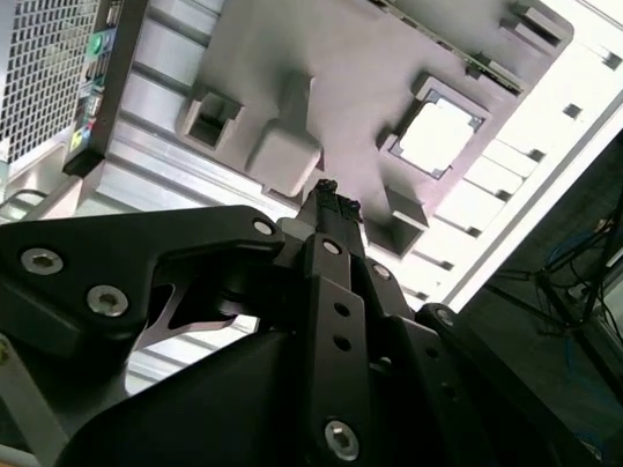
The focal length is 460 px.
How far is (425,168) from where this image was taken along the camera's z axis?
353 mm

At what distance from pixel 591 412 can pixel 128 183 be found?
1963 millimetres

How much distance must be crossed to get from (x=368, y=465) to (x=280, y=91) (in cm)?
31.2

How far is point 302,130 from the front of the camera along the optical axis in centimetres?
22.5

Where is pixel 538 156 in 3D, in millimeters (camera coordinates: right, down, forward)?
(181, -61, 373)

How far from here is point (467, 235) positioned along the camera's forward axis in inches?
16.08

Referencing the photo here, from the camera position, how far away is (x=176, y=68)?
0.337 metres

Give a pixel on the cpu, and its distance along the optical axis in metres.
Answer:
(435, 135), 0.340 metres

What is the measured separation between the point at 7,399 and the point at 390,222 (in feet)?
1.135

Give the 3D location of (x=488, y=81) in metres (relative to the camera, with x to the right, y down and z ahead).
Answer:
(0.118, -0.102, 0.312)

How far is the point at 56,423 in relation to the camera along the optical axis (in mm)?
61

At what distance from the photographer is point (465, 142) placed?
34.2 centimetres

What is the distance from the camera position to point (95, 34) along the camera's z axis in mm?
276

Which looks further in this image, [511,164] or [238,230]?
[511,164]

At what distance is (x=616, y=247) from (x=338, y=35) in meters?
1.107

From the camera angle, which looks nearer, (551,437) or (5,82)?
(551,437)

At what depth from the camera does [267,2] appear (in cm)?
31.0

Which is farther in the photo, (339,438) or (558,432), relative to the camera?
(558,432)
